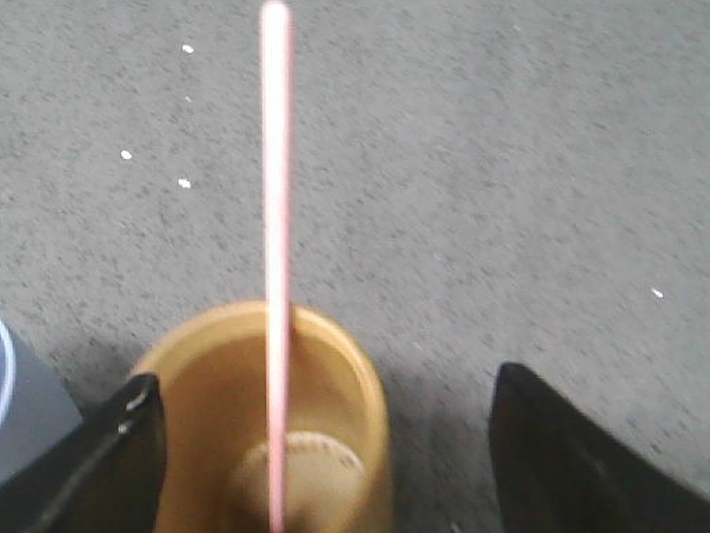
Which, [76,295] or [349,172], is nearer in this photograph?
[76,295]

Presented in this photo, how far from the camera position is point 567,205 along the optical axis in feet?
1.268

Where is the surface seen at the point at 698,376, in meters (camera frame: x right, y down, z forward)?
(0.160, 0.051, 0.335)

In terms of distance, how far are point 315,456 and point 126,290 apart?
148 millimetres

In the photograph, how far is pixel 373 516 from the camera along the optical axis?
0.693 feet

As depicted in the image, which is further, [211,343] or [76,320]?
[76,320]

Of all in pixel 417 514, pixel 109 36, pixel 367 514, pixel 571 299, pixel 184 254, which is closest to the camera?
pixel 367 514

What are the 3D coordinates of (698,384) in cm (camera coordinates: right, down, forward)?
(15.9, 5.4, 33.3)

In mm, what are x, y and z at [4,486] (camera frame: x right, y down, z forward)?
(-39, 25, 77)

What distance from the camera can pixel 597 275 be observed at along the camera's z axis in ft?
1.193

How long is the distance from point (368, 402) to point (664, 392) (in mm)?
189

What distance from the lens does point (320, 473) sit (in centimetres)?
29.9

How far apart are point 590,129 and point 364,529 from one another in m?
0.293

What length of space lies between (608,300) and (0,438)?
280mm

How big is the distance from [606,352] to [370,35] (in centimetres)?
25.8

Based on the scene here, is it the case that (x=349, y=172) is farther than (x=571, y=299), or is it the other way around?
(x=349, y=172)

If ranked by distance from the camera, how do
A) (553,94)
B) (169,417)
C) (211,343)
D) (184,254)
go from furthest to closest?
(553,94), (184,254), (211,343), (169,417)

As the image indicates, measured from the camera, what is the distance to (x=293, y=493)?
0.297 meters

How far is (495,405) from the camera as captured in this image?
114 mm

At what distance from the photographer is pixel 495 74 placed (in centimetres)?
43.9

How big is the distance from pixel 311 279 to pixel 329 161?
0.269ft

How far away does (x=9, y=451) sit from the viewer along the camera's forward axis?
239mm

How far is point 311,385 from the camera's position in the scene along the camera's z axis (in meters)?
0.255
